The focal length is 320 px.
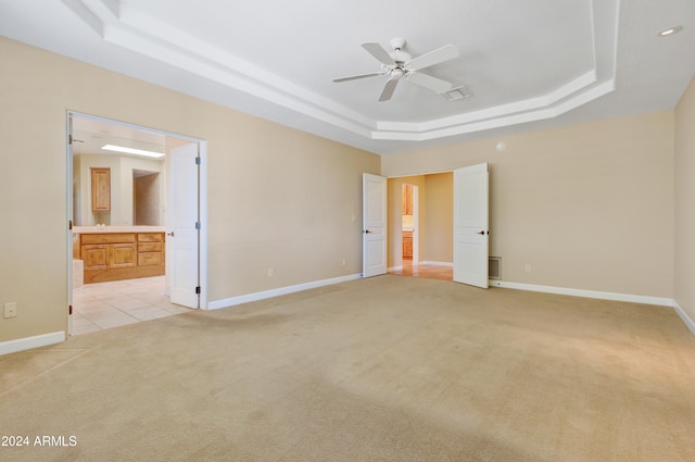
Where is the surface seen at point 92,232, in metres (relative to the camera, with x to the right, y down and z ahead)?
(-4.92, 0.02, 6.09)

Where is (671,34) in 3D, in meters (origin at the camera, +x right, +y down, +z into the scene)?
(2.70, -1.64, 2.63)

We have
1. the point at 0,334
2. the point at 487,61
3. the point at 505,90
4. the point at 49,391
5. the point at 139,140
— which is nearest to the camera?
the point at 49,391

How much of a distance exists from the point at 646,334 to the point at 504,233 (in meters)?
2.72

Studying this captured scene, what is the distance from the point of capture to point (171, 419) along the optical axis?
1.81 meters

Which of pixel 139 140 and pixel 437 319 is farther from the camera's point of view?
pixel 139 140

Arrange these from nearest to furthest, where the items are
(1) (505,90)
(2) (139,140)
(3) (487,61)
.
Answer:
(3) (487,61)
(1) (505,90)
(2) (139,140)

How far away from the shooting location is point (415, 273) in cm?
728

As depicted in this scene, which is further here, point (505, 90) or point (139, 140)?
point (139, 140)

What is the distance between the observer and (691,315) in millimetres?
3410

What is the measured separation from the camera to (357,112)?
17.5 feet

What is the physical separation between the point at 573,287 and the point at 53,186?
270 inches

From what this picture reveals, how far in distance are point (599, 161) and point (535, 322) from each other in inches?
117

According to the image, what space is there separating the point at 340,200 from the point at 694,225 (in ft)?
15.9

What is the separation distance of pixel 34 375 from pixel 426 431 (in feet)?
9.21

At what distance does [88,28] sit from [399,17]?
268 centimetres

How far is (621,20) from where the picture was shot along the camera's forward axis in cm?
246

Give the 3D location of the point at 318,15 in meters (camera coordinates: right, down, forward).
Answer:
(-0.26, -1.95, 2.87)

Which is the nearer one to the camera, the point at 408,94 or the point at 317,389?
the point at 317,389

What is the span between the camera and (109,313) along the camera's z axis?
158 inches

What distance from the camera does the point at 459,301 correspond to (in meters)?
4.62

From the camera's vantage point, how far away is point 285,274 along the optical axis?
518 cm

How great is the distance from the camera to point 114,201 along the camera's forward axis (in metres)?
7.88
